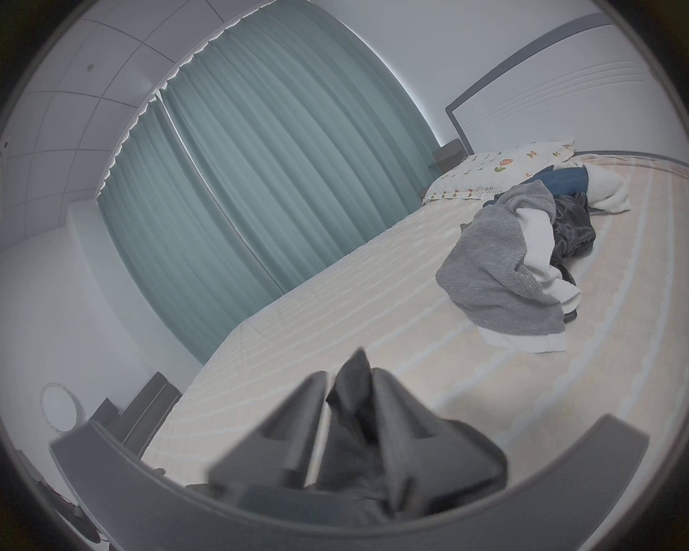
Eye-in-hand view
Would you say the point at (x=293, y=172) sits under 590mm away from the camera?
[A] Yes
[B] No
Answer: B
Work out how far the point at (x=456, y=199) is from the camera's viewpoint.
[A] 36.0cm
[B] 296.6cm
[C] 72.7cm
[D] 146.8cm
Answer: C
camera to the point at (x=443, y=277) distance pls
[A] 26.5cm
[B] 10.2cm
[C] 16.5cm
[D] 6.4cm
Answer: A
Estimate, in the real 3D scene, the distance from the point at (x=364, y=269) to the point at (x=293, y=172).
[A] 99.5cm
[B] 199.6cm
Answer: A
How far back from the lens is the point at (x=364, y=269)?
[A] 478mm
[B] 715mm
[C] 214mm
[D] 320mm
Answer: B
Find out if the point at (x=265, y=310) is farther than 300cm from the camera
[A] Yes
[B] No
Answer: B
